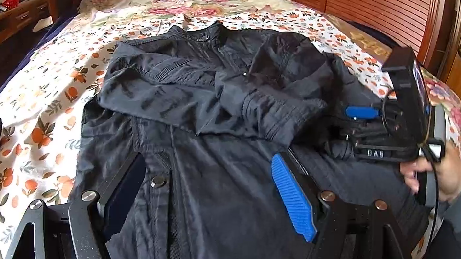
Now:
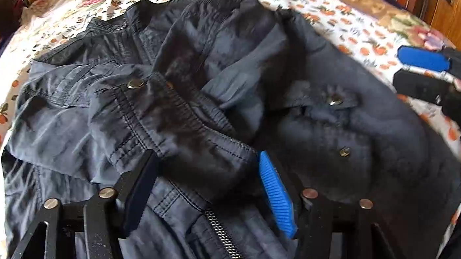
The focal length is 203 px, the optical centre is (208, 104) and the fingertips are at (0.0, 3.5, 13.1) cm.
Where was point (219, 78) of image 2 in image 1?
[295, 84]
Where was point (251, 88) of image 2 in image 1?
[317, 91]
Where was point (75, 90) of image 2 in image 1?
[176, 72]
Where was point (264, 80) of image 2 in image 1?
[323, 91]
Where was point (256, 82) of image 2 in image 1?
[319, 91]
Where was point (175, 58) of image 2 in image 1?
[264, 67]
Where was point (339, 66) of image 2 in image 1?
[363, 95]
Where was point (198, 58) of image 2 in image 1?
[277, 72]
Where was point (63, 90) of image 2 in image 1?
[161, 70]
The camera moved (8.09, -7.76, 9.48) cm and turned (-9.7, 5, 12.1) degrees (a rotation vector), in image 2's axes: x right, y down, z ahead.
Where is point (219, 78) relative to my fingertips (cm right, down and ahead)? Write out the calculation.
In image 1: (295, 84)
Lens distortion: too large to triangulate
Estimated depth: about 19.1 cm
Right of the camera = (x - centre x) * depth / focal length = (219 - 208) * 19.1 / 203 = 1.0 cm
Down from the camera = (y - centre y) * depth / focal length = (78 - 104) * 19.1 / 203 = -2.4 cm
From the fingertips = (right, down, depth) - fingertips = (1.0, -2.4, 19.1) - (0.0, 3.5, 13.1) = (1.0, -5.9, 6.0) cm
If I closed now, would that point be between the fingertips? no
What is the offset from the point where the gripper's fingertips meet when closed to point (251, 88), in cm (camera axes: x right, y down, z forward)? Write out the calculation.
In image 1: (317, 91)
Lens distortion: too large to triangulate
Estimated depth: about 16.7 cm
Right of the camera = (x - centre x) * depth / focal length = (251 - 208) * 16.7 / 203 = 3.5 cm
Down from the camera = (y - centre y) * depth / focal length = (88 - 104) * 16.7 / 203 = -1.3 cm
From the fingertips = (right, down, depth) - fingertips = (3.5, -1.3, 16.7) - (0.0, 3.5, 13.1) = (3.5, -4.8, 3.6) cm
If I closed now, would that point be between the fingertips? no
